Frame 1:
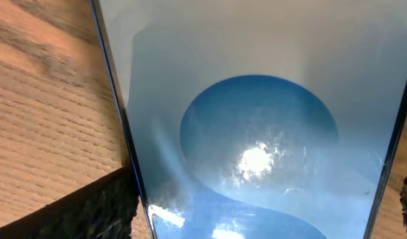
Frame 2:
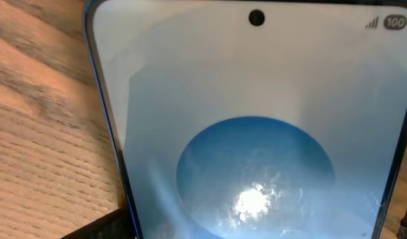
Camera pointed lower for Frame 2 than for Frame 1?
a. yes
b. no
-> b
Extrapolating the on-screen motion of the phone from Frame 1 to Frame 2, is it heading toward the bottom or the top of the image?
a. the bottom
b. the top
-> a
